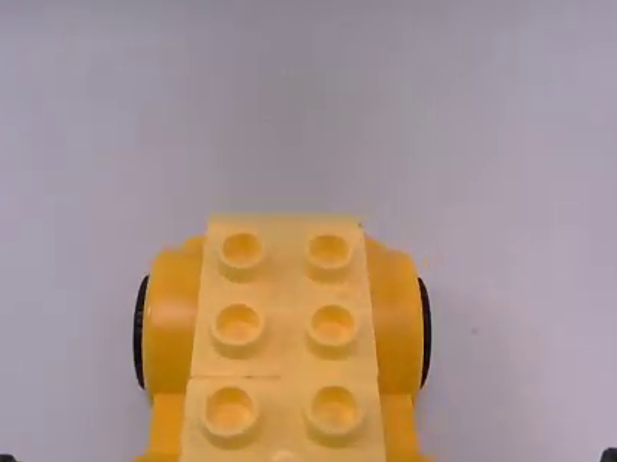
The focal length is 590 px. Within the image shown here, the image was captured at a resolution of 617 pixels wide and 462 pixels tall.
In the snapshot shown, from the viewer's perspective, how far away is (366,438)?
86 mm

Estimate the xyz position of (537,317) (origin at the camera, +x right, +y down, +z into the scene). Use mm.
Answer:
(60, 23, 151)

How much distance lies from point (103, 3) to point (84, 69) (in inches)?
1.84

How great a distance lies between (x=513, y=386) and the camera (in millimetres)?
137

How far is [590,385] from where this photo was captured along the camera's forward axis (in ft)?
0.453

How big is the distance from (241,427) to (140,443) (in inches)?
2.05

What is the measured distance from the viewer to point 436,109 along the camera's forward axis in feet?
0.682

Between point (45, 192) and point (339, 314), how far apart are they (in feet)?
0.373

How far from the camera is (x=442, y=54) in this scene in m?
0.231

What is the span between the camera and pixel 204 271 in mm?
108

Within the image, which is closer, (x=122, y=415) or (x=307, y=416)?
(x=307, y=416)

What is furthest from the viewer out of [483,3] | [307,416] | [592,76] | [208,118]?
[483,3]

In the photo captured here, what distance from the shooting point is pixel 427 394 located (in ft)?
0.442

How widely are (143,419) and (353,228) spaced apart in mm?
64

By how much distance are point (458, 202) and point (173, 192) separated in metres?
0.086

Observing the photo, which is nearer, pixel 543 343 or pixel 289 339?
pixel 289 339

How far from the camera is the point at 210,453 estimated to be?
8.4 centimetres

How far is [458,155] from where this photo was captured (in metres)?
0.192

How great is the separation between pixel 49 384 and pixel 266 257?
2.58 inches

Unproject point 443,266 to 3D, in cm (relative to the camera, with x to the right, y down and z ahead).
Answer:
(3.7, 1.0, 16.1)

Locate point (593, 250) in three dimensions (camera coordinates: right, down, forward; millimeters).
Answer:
(82, 6, 167)

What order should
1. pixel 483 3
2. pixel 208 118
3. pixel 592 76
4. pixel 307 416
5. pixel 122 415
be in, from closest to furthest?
pixel 307 416, pixel 122 415, pixel 208 118, pixel 592 76, pixel 483 3

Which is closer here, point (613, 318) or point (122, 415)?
point (122, 415)
